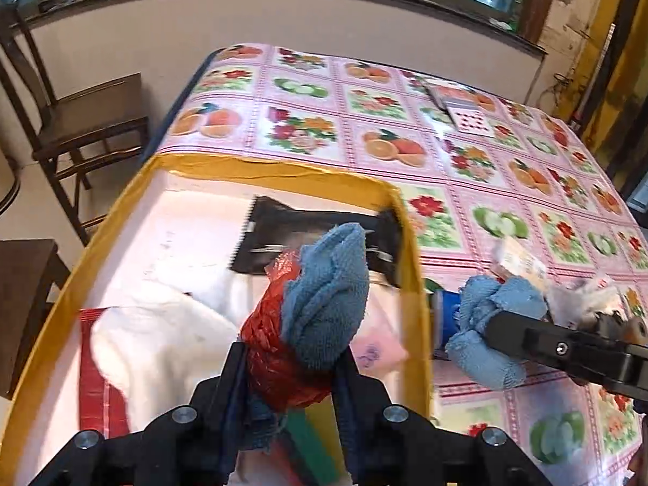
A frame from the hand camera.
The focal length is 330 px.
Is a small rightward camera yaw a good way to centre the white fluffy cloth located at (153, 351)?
No
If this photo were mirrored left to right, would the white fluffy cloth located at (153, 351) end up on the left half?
No
